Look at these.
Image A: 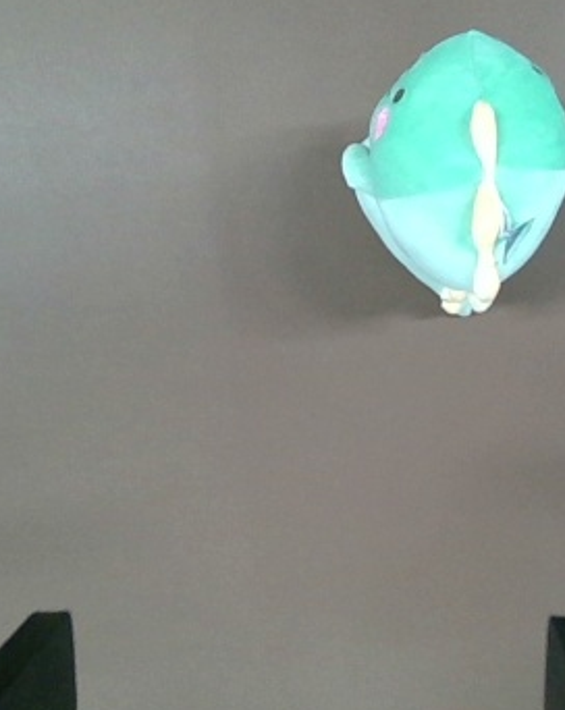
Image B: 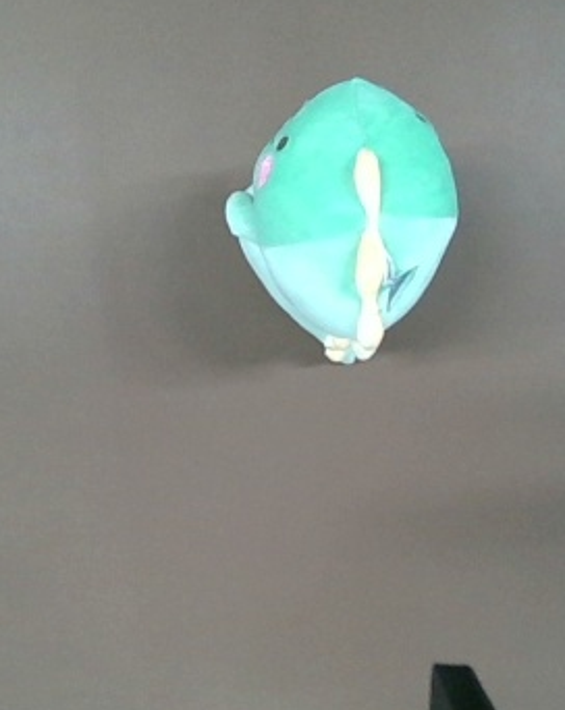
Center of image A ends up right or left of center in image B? left
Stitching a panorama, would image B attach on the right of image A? yes
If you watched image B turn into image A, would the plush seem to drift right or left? right
